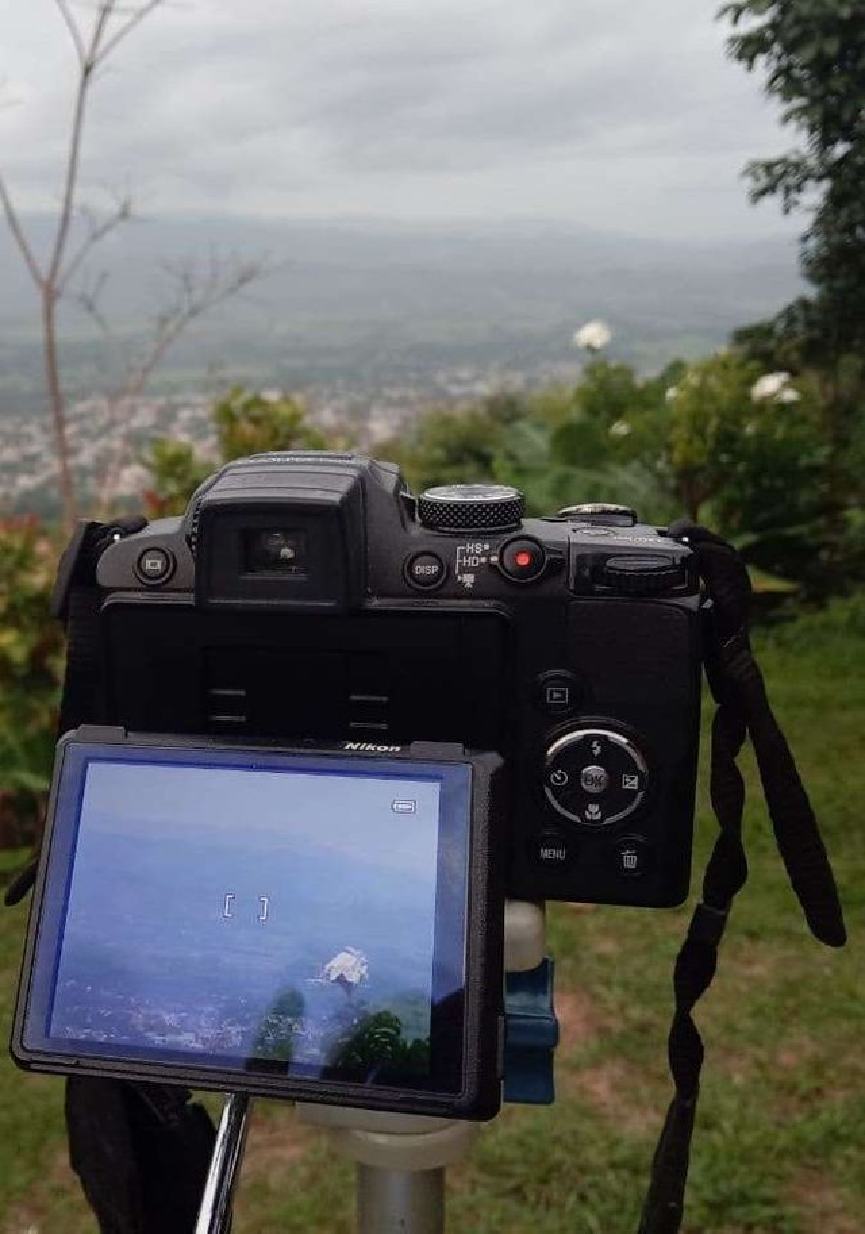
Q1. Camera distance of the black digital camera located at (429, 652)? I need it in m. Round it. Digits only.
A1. 0.32

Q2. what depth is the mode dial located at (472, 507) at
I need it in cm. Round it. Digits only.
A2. 33

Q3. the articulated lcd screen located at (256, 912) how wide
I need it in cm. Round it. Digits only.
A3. 7

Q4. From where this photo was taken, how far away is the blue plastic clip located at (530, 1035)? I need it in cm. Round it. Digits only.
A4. 33

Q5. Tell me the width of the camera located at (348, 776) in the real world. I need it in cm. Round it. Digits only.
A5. 12

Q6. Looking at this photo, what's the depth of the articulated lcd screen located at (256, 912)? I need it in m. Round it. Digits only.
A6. 0.30

